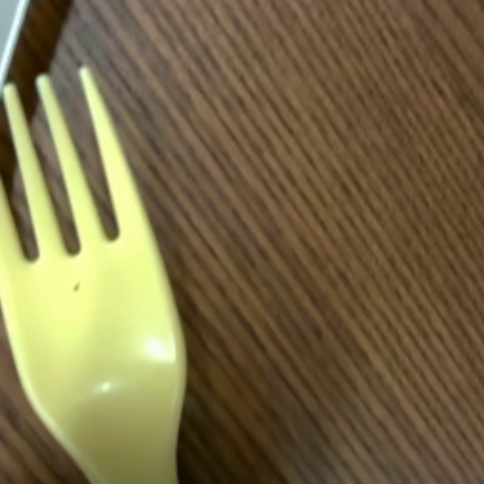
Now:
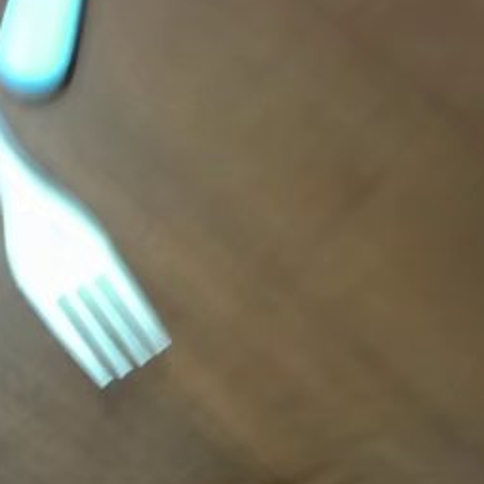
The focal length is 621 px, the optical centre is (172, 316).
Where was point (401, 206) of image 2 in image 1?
out of view
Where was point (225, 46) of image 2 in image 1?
[457, 145]
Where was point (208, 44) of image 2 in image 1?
[430, 136]
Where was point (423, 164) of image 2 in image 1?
out of view
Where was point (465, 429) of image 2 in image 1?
out of view
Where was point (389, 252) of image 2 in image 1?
out of view
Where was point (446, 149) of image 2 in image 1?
out of view
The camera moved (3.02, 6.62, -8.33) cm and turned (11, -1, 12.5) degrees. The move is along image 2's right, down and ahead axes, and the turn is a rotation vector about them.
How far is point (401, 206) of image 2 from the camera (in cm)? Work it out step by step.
In image 1: out of view, so can't triangulate
Estimated depth: about 19.9 cm
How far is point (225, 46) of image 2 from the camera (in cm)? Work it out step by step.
In image 1: (457, 145)
Lens distortion: small
With the camera's turn undone = (457, 145) rotated by (-11, 1, -12.5) degrees = (428, 211)
Shift in x = 428 - 225 = 203 px
Pixels from centre = 428 - 172 = 256 px
Depth = (focal length * move right - pixels from centre * move ahead) / shift = (621 * 3.02 - 256 * (-8.33)) / 203 = (1875.42 - (-2132.48)) / 203 = 4007.9 / 203 = 19.7 cm
